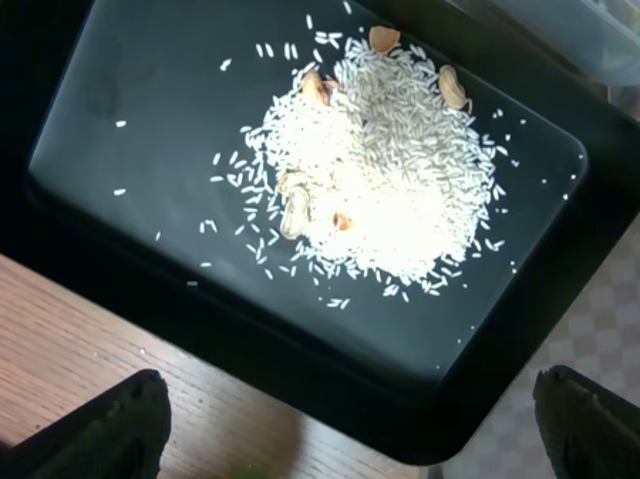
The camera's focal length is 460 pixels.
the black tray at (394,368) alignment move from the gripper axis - right 2.6 cm and down 10.9 cm
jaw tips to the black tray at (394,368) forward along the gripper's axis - 12.5 cm
